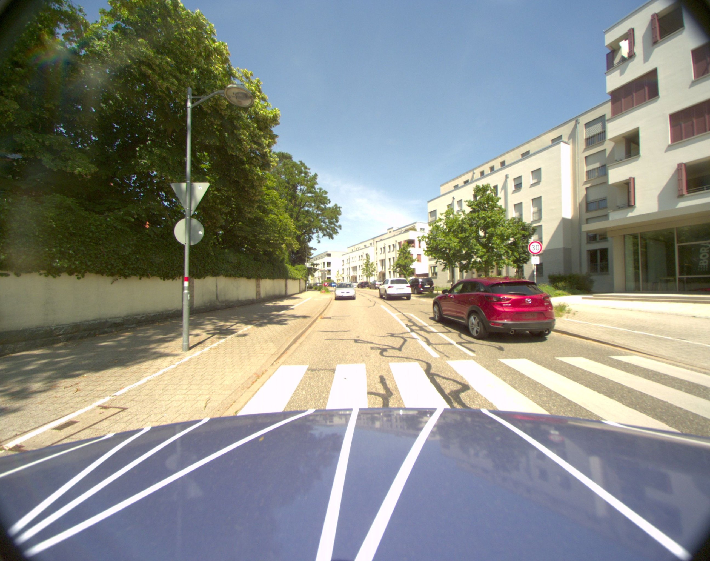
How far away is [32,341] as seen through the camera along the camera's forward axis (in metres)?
5.40

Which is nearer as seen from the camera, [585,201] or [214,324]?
[214,324]

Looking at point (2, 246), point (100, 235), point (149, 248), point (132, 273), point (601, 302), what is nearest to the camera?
point (2, 246)

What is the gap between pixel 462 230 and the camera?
14868mm

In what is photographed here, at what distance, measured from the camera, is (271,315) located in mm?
11074

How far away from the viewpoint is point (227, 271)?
11.7 m

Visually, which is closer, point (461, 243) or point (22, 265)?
point (22, 265)

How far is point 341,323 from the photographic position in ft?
31.4

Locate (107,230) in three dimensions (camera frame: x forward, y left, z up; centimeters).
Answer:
(655, 653, 139)

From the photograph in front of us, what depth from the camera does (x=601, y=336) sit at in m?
6.38

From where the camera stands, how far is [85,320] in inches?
252

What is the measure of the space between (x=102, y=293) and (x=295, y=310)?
7.20m

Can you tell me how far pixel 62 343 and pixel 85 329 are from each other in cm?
53

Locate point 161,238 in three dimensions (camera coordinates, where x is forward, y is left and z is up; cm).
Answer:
(830, 648, 149)

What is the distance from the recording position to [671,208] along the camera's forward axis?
519 inches

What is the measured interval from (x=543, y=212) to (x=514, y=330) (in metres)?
26.3

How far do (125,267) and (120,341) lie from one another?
2054 mm

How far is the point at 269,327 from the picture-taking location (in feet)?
27.1

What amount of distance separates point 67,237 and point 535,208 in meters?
32.4

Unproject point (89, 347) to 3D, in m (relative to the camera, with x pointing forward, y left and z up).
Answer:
(6.05, 6.46, -1.56)

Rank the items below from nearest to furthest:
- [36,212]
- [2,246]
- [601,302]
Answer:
[2,246] < [36,212] < [601,302]

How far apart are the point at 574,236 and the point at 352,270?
5835 centimetres

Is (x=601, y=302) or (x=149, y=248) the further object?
(x=601, y=302)
